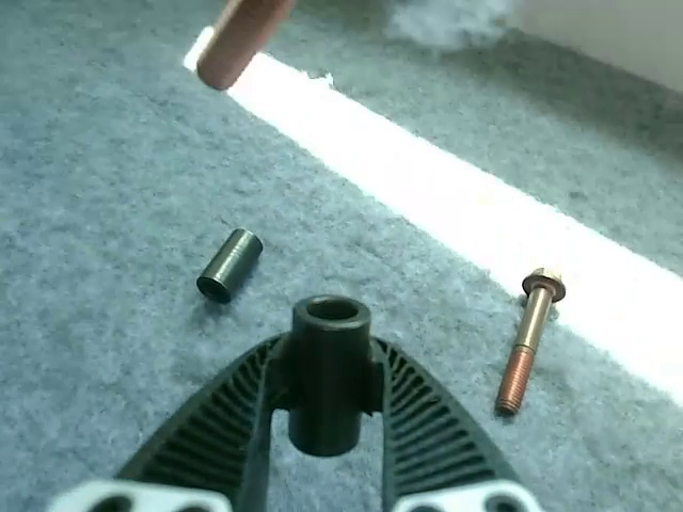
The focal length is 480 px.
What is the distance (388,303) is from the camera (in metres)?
0.233

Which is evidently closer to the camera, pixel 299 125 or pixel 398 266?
pixel 398 266

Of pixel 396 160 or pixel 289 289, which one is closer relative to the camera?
pixel 289 289

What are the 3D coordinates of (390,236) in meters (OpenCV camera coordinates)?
(0.020, -0.011, 0.262)

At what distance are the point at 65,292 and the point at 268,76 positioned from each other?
0.701 ft

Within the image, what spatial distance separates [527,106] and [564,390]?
0.741 ft

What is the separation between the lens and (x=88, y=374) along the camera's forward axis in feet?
0.659

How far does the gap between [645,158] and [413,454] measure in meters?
0.315

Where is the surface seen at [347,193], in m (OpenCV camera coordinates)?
(-0.004, -0.037, 0.282)

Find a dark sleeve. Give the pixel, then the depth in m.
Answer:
(329, 389), 0.113 m

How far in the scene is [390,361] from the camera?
116 mm

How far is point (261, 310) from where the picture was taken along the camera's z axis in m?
0.226

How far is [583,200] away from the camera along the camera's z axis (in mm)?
290

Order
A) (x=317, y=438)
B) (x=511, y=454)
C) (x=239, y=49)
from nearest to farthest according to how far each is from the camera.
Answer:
(x=239, y=49), (x=317, y=438), (x=511, y=454)

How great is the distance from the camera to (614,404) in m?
0.205

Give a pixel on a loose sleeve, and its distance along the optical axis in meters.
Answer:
(229, 266), 0.223 meters

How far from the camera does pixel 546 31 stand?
1.383 ft

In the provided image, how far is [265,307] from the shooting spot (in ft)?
0.745

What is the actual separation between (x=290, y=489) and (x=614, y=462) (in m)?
0.126
